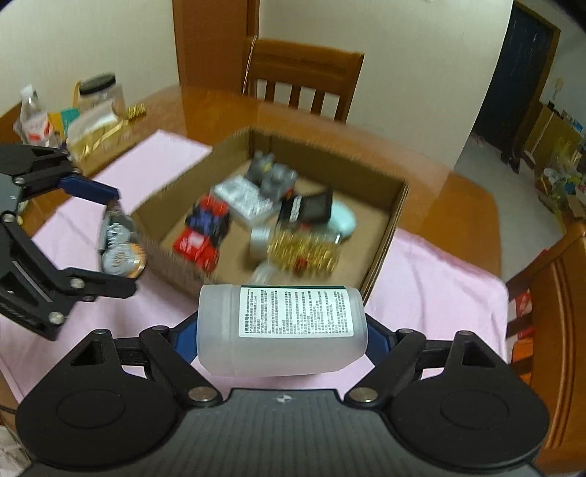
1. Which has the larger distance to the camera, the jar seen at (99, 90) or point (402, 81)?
point (402, 81)
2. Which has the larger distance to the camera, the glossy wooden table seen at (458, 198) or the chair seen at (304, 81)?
the chair
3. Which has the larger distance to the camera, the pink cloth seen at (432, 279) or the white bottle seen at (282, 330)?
the pink cloth
